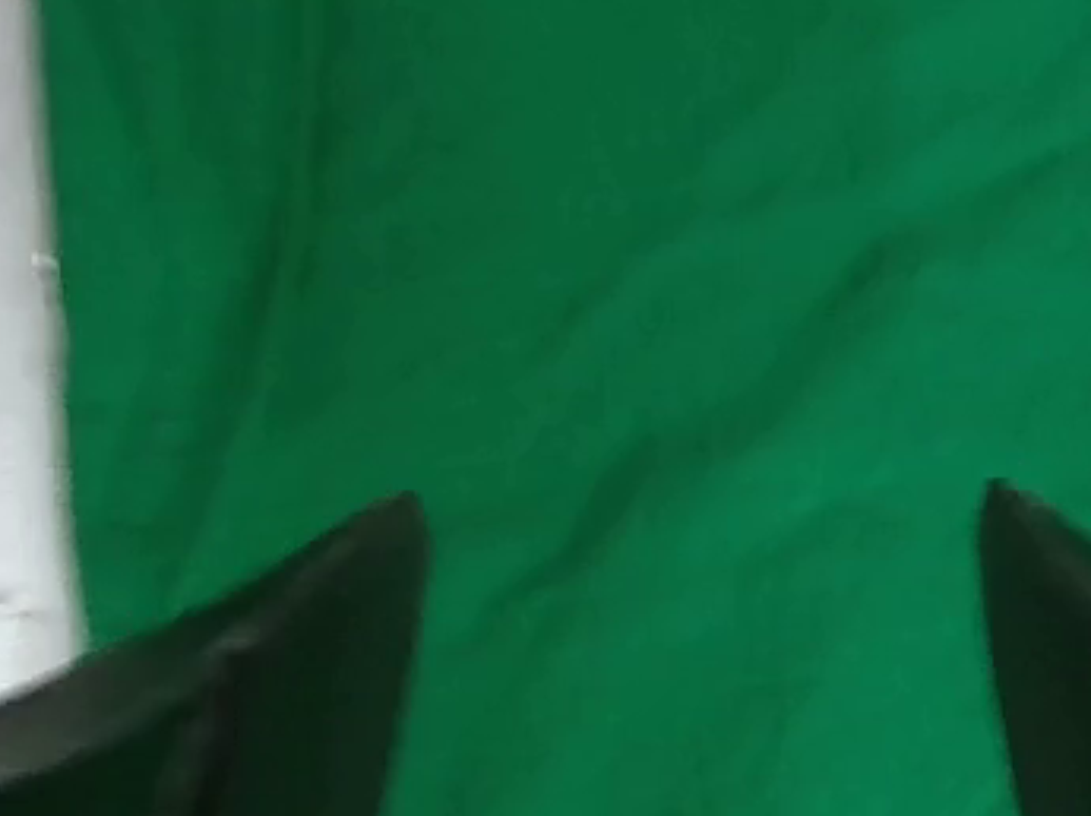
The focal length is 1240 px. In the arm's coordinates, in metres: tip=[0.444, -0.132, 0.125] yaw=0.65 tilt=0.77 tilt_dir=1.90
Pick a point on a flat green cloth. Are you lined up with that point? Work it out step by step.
Flat green cloth: pixel (877, 143)
Going straight down, the gripper lands at: (545, 384)
Offset right in the picture ≈ 0.071 m
Offset up in the picture ≈ 0.048 m
Picture right, in the arm's axes = (cos(yaw), sin(yaw)) = (cos(0.65), sin(0.65)) = (0.796, 0.605)
Picture up, in the arm's axes = (-sin(yaw), cos(yaw)) = (-0.605, 0.796)
Move = offset right * picture right + offset up * picture up = 0.071 * (0.796, 0.605) + 0.048 * (-0.605, 0.796) = (0.027, 0.081) m
New position = tip + move = (0.444, -0.132) + (0.027, 0.081) = (0.471, -0.051) m
Distance to move = sqrt(0.027^2 + 0.081^2) = 0.085 m
Lined up (within 0.02 m)? 0.085 >= 0.02, so no
